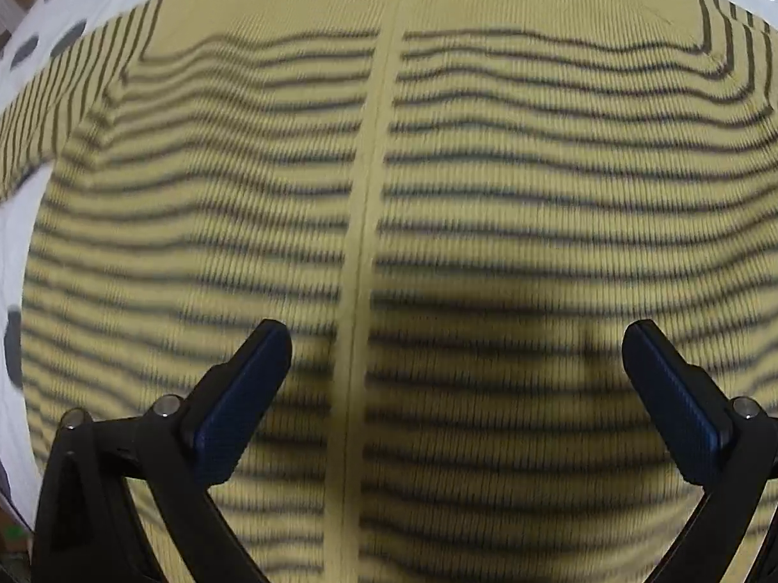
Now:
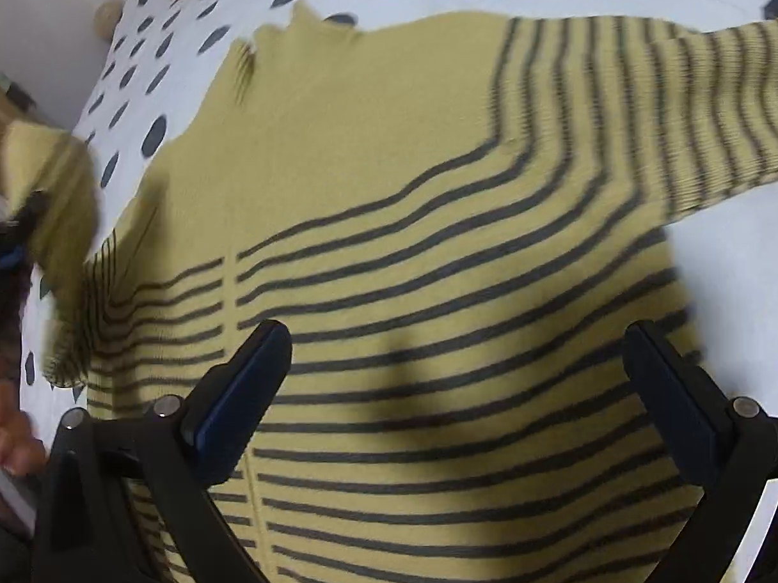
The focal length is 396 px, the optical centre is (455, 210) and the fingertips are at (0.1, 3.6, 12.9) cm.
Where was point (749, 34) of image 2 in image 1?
out of view
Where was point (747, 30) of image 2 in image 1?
out of view
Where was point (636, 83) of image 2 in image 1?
out of view
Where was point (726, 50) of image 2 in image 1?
out of view
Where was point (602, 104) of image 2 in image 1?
[771, 65]
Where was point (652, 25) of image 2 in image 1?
out of view
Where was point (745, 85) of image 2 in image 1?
out of view
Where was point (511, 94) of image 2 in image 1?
[715, 25]
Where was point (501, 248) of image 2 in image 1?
[703, 121]
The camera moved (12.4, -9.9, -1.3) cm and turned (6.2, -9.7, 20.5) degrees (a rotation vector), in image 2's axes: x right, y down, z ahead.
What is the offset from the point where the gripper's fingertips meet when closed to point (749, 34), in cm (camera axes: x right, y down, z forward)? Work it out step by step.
Same point in image 1: out of view, so can't triangulate
Depth: about 15.6 cm
Right of the camera: about 16.1 cm
Down from the camera: about -9.6 cm
From the fingertips = (right, down, depth) - fingertips = (16.1, -9.6, 15.6) - (0.1, 3.6, 12.9) = (16.0, -13.2, 2.7) cm
Between the fingers? no
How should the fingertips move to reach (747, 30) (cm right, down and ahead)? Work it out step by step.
Same point in image 1: out of view, so can't triangulate
Depth: about 15.7 cm
Right of the camera: about 16.1 cm
Down from the camera: about -9.9 cm
From the fingertips = (right, down, depth) - fingertips = (16.1, -9.9, 15.7) - (0.1, 3.6, 12.9) = (16.0, -13.5, 2.8) cm
Between the fingers? no
